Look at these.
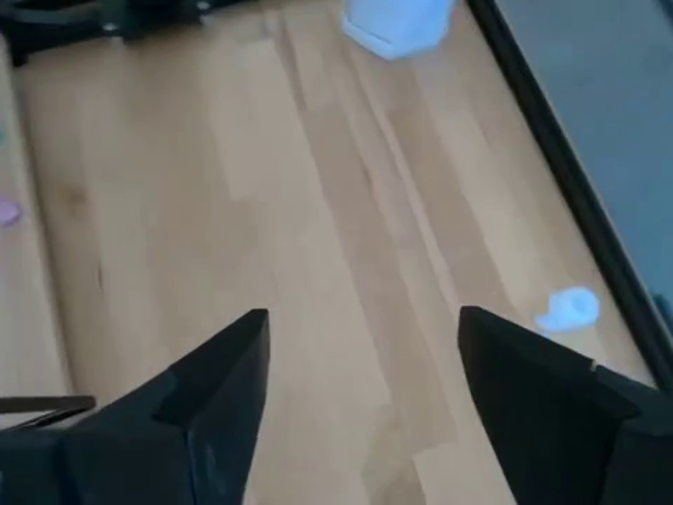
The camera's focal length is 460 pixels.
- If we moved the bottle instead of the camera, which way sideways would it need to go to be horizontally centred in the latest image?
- left
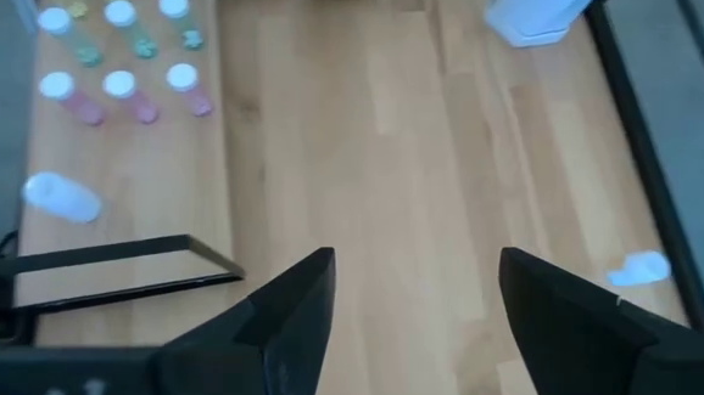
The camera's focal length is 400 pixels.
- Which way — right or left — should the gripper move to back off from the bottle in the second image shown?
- right
